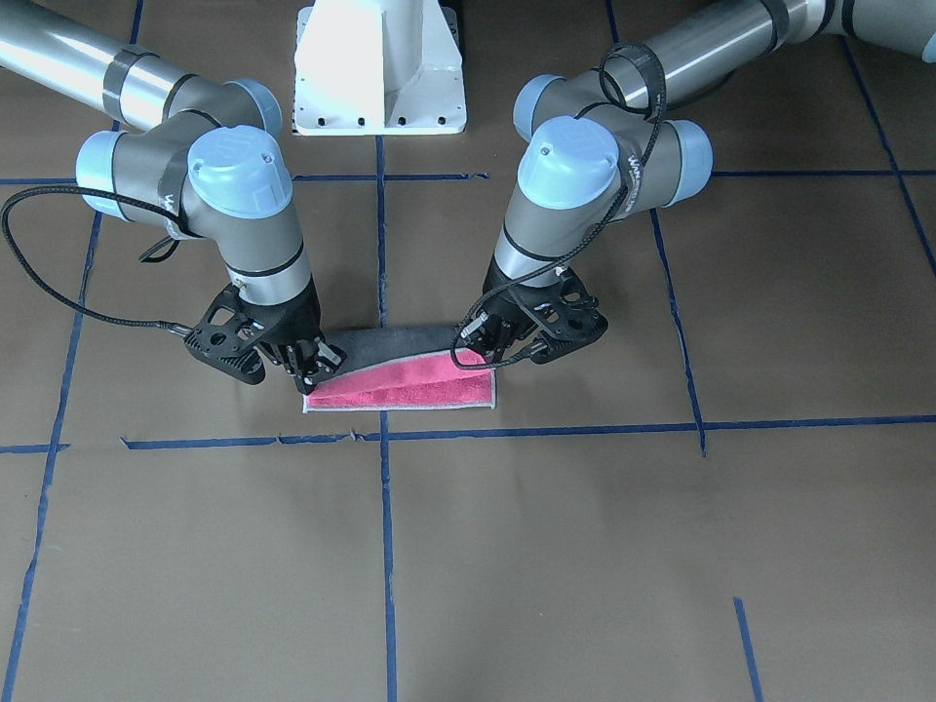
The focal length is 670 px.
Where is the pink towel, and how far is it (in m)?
(391, 369), 0.842 m
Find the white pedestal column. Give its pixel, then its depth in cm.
(362, 67), 100.5 cm
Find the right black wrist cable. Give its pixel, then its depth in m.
(163, 252), 0.926 m
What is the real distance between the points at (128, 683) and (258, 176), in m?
0.55
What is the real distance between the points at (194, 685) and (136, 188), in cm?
51.4
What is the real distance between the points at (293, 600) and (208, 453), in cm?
20.3
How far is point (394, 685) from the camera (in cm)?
72.2
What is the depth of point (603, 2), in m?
1.18
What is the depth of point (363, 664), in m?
0.73
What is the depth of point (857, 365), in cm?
90.8
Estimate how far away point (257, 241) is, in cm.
57.4
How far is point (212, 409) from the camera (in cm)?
84.3
